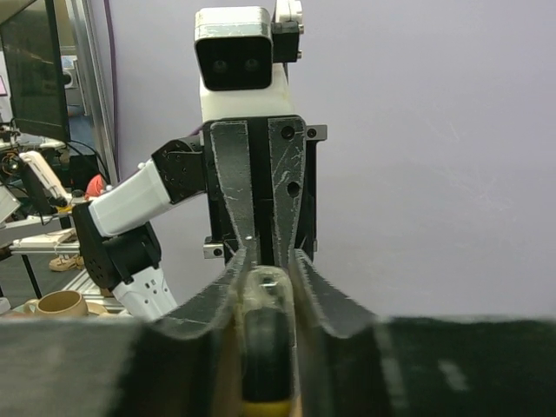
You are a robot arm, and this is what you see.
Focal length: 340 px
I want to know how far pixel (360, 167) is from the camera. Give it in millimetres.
Roughly 690 mm from the viewpoint.
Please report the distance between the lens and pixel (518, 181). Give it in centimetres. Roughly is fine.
It's 68 cm away.
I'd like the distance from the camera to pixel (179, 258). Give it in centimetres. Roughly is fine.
The camera is 77 cm from pixel (179, 258).
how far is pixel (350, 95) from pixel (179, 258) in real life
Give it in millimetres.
They're about 506 mm apart.
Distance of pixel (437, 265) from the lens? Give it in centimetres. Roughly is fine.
Pixel (437, 265) sits about 76 cm away.
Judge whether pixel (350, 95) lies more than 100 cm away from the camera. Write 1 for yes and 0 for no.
0
